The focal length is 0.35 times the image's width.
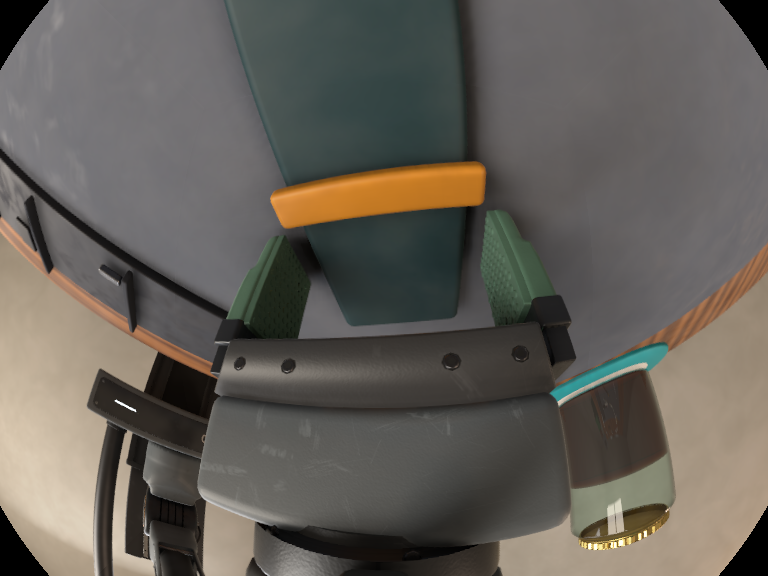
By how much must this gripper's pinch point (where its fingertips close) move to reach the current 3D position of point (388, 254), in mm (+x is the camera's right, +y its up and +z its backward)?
(0, -3, 3)

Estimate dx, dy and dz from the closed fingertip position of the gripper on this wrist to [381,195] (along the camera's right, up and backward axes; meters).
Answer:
(-0.003, 0.016, 0.035)

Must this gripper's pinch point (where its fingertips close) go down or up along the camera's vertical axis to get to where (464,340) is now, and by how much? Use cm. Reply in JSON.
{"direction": "down", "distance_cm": 3.2}

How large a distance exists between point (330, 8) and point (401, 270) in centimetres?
11.9

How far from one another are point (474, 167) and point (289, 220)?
75mm

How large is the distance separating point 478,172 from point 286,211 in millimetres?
75

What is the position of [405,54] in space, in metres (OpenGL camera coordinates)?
(0.007, 0.073, -0.060)

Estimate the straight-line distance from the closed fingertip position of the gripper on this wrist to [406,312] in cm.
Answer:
4.9

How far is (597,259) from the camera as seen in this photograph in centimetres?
13.7

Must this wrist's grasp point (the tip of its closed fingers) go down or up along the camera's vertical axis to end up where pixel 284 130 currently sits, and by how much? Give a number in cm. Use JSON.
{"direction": "up", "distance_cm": 3.8}

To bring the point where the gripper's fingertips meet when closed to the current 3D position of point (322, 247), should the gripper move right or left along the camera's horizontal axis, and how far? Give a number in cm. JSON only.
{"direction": "left", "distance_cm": 3.1}

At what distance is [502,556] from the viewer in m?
1.136

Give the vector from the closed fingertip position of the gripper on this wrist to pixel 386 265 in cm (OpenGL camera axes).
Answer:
(0.0, -0.7, -0.3)

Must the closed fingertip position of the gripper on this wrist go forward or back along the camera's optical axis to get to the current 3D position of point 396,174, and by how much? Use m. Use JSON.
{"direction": "back", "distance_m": 0.041}

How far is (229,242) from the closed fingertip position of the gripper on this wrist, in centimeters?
9.0

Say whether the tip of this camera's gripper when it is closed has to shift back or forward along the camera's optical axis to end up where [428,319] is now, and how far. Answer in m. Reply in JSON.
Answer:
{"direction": "forward", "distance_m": 0.039}

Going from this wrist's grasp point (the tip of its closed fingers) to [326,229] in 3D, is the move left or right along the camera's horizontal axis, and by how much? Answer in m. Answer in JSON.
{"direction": "left", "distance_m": 0.027}

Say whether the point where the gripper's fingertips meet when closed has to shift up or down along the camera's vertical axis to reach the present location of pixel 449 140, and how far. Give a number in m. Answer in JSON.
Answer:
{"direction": "up", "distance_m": 0.034}

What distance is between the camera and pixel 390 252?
0.126 m

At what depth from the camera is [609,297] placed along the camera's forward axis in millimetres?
168
